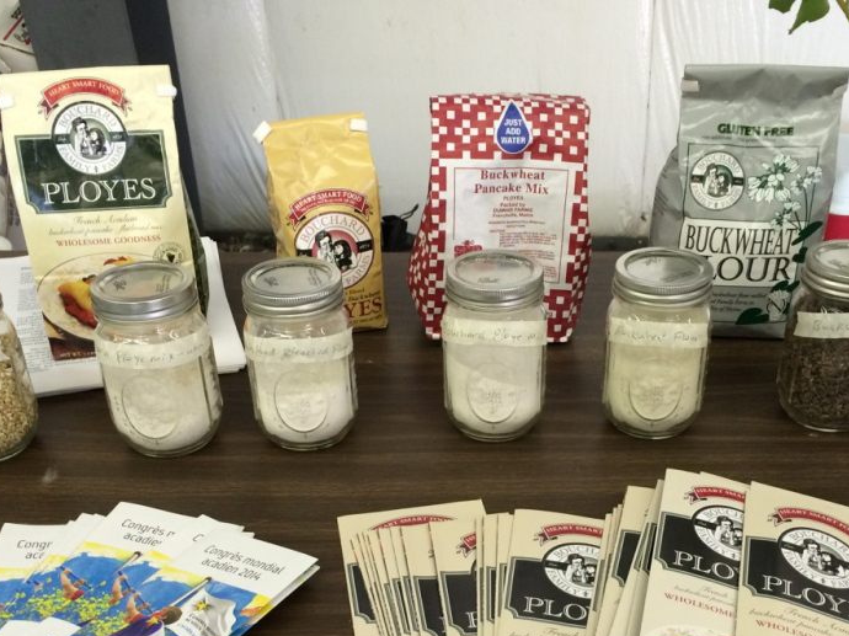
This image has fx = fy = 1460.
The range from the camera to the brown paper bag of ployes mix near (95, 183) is 99.4 centimetres.
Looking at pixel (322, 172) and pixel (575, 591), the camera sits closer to pixel (575, 591).
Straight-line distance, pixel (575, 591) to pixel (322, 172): 39.4 centimetres.
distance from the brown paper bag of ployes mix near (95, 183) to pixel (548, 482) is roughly 36.9 centimetres
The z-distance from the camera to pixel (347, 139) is 105.3 centimetres.
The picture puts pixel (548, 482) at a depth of 94.5 centimetres.
